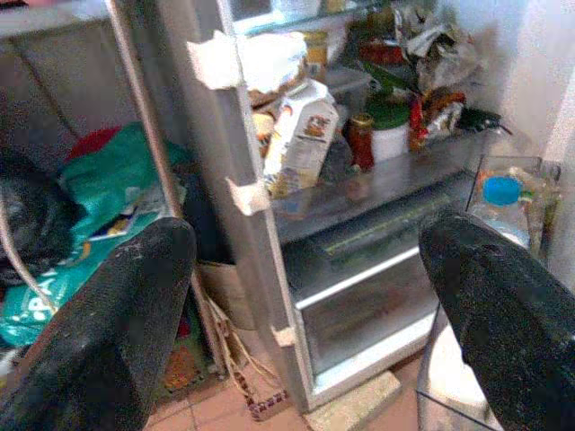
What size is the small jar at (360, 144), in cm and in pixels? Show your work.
Real span ~ 9.8 cm
Endpoints: (360, 113), (361, 169)
Span in pixels = sqrt((361 - 360)**2 + (169 - 113)**2) = 56 px
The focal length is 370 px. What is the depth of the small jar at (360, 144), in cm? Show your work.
Distance from the camera = focal length * real span / span in pixels = 370 * 9.8 / 56 = 64.8 cm
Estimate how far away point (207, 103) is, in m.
0.378
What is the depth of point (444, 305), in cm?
8.9
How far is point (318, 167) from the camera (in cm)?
62.2
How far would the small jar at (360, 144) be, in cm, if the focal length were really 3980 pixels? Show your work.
Distance from the camera = focal length * real span / span in pixels = 3980 * 9.8 / 56 = 696.5 cm
